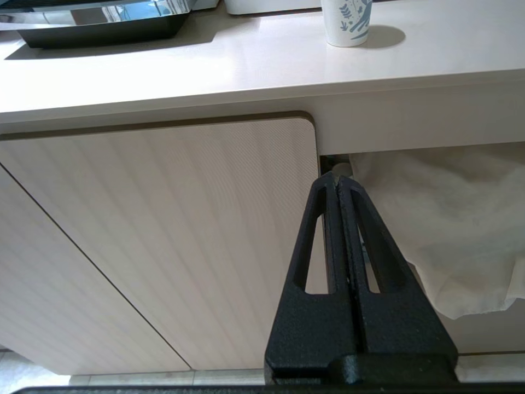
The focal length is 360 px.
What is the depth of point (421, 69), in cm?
39.1
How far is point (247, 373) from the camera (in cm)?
102.3
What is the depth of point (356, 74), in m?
0.395
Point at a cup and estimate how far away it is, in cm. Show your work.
Location: (340, 30)
Edges: (324, 23), (368, 23)
Size in the image = 368 - 324 = 44 px
Physical size: about 5.3 cm
Depth = focal length * physical size / size in the image = 360 * 5.3 / 44 = 43.4 cm
